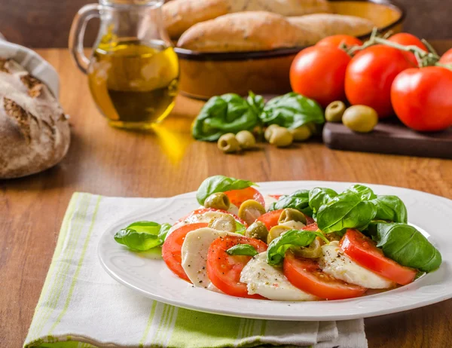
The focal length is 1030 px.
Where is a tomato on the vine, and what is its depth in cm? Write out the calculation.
Location: (374, 77)
Endpoints: (364, 105), (387, 46)
Apparent span = √((387 − 364)² + (105 − 46)²) = 63 px
Physical span ≈ 6.4 cm
Depth = focal length × physical span ÷ apparent span = 1030 × 6.4 ÷ 63 = 104.6 cm
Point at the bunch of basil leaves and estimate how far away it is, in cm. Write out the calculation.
Location: (253, 114)
Endpoints: (194, 120), (321, 108)
Apparent span = √((321 − 194)² + (120 − 108)²) = 128 px
Physical span ≈ 13.0 cm
Depth = focal length × physical span ÷ apparent span = 1030 × 13.0 ÷ 128 = 104.6 cm
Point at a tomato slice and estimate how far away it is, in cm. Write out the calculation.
Location: (317, 279)
Endpoints: (283, 264), (356, 297)
Apparent span = √((356 − 283)² + (297 − 264)²) = 80 px
Physical span ≈ 5.5 cm
Depth = focal length × physical span ÷ apparent span = 1030 × 5.5 ÷ 80 = 70.8 cm
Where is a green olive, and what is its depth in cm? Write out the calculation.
Location: (360, 118)
Endpoints: (342, 117), (377, 120)
Apparent span = √((377 − 342)² + (120 − 117)²) = 35 px
Physical span ≈ 3.5 cm
Depth = focal length × physical span ÷ apparent span = 1030 × 3.5 ÷ 35 = 103.0 cm
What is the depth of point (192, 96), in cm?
118.5
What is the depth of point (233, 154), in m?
1.03
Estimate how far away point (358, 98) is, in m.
1.05
